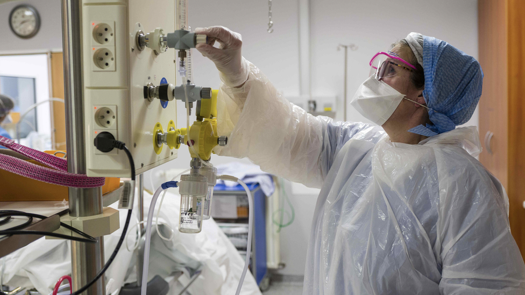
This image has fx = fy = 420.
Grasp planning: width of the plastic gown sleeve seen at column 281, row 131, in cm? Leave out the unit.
20.6
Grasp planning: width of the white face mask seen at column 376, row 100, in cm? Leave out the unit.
13.4
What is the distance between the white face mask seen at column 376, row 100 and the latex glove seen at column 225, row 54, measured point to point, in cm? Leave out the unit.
49.6
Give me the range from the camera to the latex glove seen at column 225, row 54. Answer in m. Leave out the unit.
0.948
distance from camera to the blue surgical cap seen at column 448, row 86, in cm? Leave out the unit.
113.3
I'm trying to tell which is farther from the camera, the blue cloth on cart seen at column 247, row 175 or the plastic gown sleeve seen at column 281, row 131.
blue cloth on cart
